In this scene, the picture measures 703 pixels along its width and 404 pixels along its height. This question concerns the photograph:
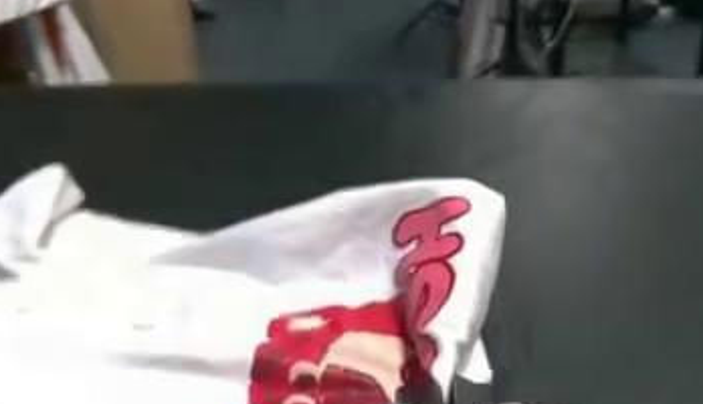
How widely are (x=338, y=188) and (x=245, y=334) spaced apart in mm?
150

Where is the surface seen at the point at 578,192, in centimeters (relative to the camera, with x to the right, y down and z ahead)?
(13.0, -0.5, 37.0)

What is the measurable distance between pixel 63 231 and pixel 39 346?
0.110 metres

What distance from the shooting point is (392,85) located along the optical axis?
21.08 inches

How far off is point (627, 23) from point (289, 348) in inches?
136.92

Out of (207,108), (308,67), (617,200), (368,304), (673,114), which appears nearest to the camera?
(368,304)

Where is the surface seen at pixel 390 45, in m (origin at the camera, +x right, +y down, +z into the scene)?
(0.203, -0.770, 3.324)

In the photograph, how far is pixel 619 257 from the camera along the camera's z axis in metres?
0.316

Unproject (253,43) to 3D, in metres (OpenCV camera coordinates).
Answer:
(-0.496, -0.814, 3.534)

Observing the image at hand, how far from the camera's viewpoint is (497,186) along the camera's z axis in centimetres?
38.6

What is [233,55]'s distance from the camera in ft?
11.104

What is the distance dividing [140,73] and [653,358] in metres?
2.578

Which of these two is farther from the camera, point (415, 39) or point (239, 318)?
point (415, 39)

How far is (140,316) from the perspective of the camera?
0.290m

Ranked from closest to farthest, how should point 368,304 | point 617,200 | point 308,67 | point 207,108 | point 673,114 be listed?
point 368,304 → point 617,200 → point 673,114 → point 207,108 → point 308,67

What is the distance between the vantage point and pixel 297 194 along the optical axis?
39.8cm

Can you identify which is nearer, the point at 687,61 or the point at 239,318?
the point at 239,318

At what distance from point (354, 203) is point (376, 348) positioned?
7.2 centimetres

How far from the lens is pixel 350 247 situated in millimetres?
297

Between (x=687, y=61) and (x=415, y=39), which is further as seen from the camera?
(x=415, y=39)

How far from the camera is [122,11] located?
8.130 feet

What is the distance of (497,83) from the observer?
52.1 cm

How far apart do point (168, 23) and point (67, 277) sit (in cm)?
236.2
